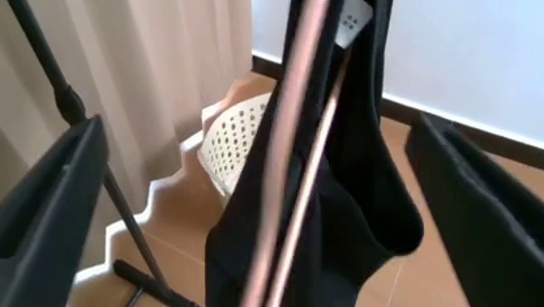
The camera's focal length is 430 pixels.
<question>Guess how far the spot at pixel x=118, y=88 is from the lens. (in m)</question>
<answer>1.057 m</answer>
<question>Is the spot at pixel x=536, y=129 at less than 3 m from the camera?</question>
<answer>yes</answer>
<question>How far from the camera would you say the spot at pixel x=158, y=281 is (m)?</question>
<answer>1.110 m</answer>
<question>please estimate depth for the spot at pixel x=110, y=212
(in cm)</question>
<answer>126.7 cm</answer>
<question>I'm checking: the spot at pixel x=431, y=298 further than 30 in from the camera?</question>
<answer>yes</answer>
